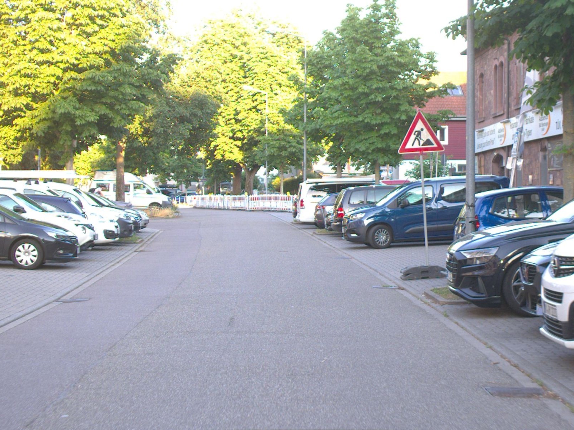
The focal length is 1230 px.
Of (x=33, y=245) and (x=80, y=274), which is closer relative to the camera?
(x=80, y=274)

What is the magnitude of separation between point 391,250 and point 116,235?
7299 millimetres

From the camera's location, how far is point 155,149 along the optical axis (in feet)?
260

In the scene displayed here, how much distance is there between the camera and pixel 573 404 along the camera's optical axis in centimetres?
918

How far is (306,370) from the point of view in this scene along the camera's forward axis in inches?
416

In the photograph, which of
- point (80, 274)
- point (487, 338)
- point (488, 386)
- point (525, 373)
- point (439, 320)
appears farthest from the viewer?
point (80, 274)

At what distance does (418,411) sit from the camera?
867 centimetres

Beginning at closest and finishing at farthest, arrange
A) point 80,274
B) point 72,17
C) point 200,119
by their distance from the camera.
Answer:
1. point 80,274
2. point 72,17
3. point 200,119

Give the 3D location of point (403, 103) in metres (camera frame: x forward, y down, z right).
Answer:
(42.97, -3.89, 4.09)

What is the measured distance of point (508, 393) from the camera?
31.6ft

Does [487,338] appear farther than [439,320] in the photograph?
No

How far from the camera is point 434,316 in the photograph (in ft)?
50.8

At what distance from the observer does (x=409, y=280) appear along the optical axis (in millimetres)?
21616

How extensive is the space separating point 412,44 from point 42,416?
3470 centimetres

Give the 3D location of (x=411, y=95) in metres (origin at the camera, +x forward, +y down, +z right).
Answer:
(41.68, -4.04, 4.23)

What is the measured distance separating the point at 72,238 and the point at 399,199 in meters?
10.5

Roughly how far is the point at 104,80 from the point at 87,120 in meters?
1.27

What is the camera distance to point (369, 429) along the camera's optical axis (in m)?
7.98

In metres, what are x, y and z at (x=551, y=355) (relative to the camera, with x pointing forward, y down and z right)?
(11.66, 1.33, 2.51)

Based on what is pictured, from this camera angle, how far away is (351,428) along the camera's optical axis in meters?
8.02

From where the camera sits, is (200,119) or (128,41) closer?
(128,41)

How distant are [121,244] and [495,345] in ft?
73.3

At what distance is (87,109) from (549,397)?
90.1ft
